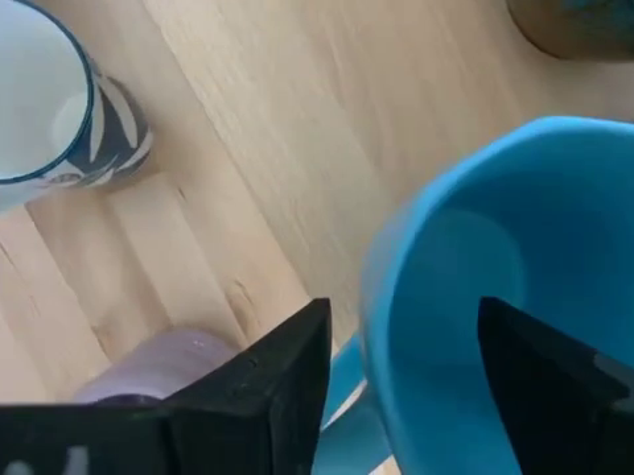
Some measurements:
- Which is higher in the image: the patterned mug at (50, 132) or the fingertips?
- The patterned mug at (50, 132) is higher in the image.
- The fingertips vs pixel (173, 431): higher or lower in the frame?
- The fingertips are higher in the frame.
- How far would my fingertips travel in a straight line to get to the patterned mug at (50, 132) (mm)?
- Distance from the claw tips to the patterned mug at (50, 132) is estimated at 189 mm.
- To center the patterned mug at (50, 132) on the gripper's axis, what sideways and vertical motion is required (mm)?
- The sideways and vertical offset from the gripper's axis to the patterned mug at (50, 132) is 155 mm to the left and 34 mm up.
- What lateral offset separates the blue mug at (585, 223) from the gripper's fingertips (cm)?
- Measured sideways from the fingers, the position of the blue mug at (585, 223) is 5.0 cm to the right.
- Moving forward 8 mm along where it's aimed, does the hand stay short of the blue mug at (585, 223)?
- yes
